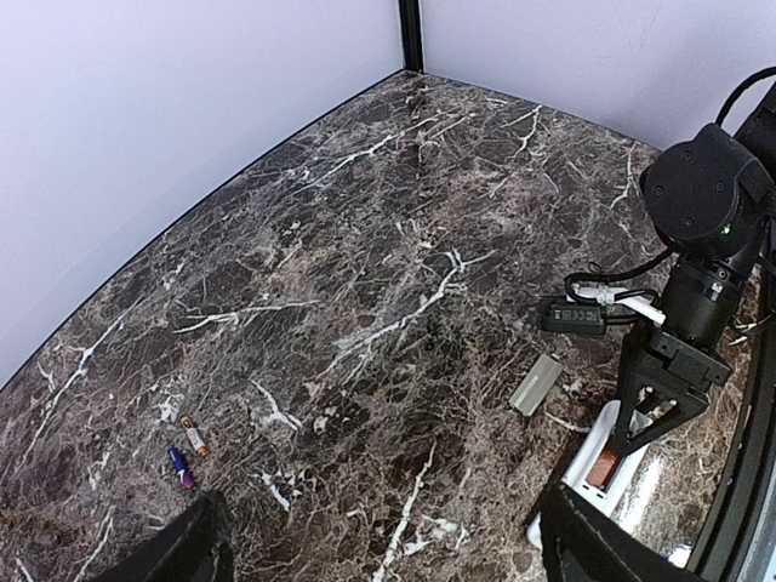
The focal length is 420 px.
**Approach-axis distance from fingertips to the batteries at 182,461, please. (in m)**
0.171 m

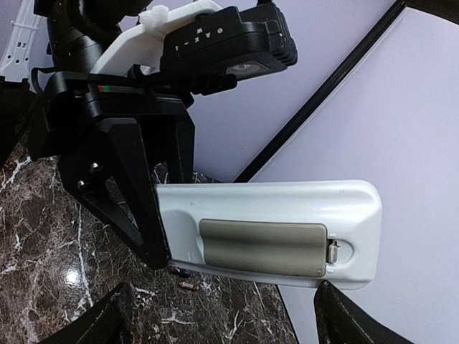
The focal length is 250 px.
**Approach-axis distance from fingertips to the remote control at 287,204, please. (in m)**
0.016 m

